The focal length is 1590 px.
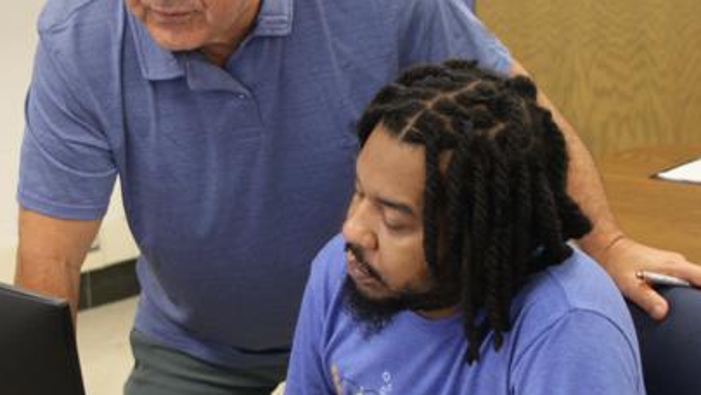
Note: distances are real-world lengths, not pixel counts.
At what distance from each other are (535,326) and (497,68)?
2.03 ft

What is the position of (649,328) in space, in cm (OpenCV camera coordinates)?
(32, 14, 173)

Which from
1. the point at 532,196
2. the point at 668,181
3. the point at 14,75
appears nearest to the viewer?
the point at 532,196

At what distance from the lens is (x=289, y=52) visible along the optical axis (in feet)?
6.82

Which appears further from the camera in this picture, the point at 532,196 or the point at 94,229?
the point at 94,229

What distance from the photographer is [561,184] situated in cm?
169

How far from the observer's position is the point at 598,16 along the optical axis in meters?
4.25

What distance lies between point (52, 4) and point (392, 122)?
0.62m

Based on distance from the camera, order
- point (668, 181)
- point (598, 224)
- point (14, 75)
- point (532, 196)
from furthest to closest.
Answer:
point (14, 75)
point (668, 181)
point (598, 224)
point (532, 196)

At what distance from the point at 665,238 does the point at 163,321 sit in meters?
0.93

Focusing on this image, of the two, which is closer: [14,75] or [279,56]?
[279,56]

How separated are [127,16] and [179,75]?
4.0 inches

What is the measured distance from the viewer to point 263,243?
84.4 inches

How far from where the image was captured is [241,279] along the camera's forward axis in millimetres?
2170

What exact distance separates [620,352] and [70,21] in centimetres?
87

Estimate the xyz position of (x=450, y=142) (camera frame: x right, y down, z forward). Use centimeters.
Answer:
(10, -6, 163)

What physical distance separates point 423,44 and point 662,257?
1.53ft

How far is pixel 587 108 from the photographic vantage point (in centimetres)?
434

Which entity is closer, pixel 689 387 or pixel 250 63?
pixel 689 387

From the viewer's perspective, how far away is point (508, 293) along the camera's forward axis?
5.33 feet

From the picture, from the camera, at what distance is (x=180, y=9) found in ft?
6.04

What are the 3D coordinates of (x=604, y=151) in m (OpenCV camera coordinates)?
(0.69, -0.12, 4.35)

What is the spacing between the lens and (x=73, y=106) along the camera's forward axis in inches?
80.9
